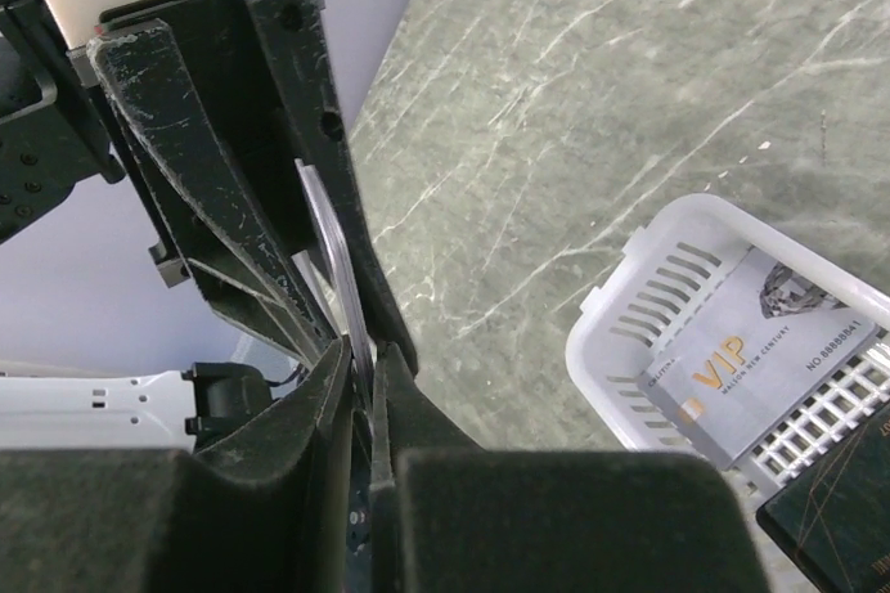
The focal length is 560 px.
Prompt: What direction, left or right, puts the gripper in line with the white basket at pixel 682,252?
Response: right

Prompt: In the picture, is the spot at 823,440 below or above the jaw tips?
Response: below

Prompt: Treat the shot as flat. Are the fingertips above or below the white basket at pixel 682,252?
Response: below

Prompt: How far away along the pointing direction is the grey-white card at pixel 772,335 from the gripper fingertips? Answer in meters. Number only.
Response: 0.051

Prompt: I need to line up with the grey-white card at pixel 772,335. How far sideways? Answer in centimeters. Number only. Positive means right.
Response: 16.7

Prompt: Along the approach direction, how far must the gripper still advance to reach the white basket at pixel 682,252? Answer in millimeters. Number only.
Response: 94

